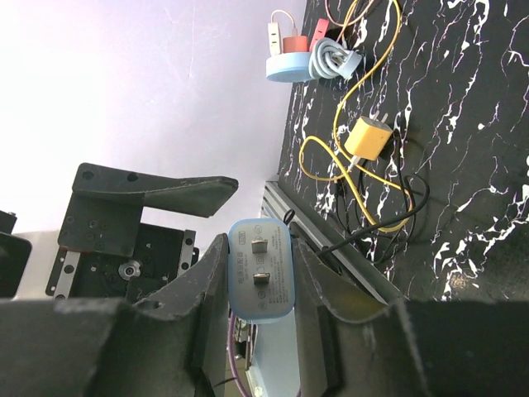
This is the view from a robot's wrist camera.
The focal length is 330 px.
From the jaws, how far left or right is the plug near 351,61? In centimeters, please.
Answer:
right 11.6 cm
Robot, how far forward along the gripper's axis is the plug near 351,61 from your fingertips? In centimeters, please.
Answer:
about 34.3 cm
